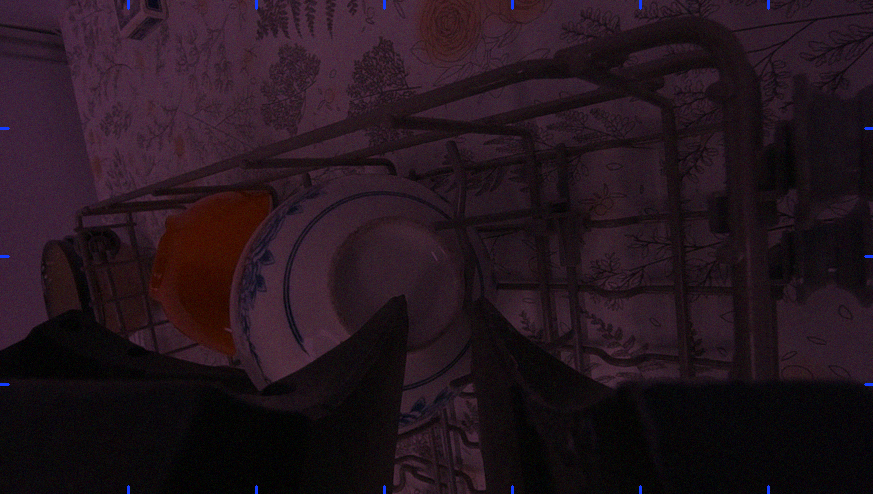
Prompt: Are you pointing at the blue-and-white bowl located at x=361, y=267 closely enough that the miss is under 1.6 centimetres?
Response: no

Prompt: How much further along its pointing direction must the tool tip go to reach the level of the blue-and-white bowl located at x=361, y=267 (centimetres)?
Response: I'd say 1.7 centimetres.

